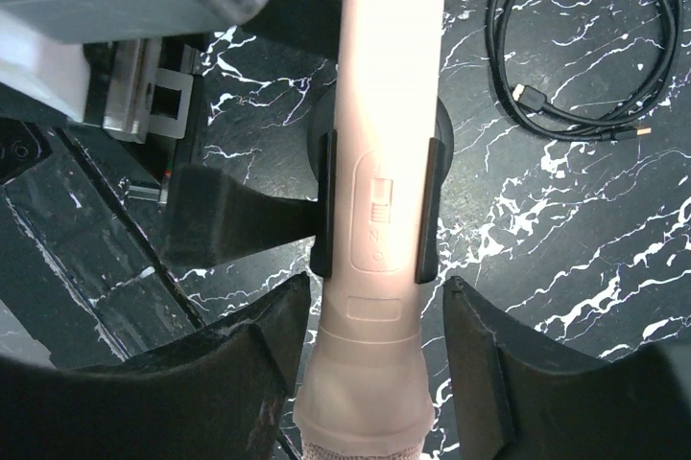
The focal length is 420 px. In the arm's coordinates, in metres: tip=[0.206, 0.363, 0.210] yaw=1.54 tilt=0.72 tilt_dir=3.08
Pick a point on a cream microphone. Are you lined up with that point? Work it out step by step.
Cream microphone: pixel (365, 409)
Going straight down, the gripper lands at: (373, 283)
Gap right in the picture: about -0.003 m
Gap up in the picture: about -0.035 m
Picture right, in the arm's axes = (cos(yaw), sin(yaw)) = (cos(1.54), sin(1.54)) = (0.031, 1.000)
Picture up, in the arm's axes = (-sin(yaw), cos(yaw)) = (-1.000, 0.031)
Move = gap right * picture right + gap up * picture up = -0.003 * (0.031, 1.000) + (-0.035) * (-1.000, 0.031) = (0.035, -0.004) m
New position = tip + move = (0.206, 0.363) + (0.035, -0.004) = (0.241, 0.359) m
Distance to move = sqrt(0.035^2 + (-0.004)^2) = 0.035 m
Lined up (within 0.02 m)? 0.035 >= 0.02, so no
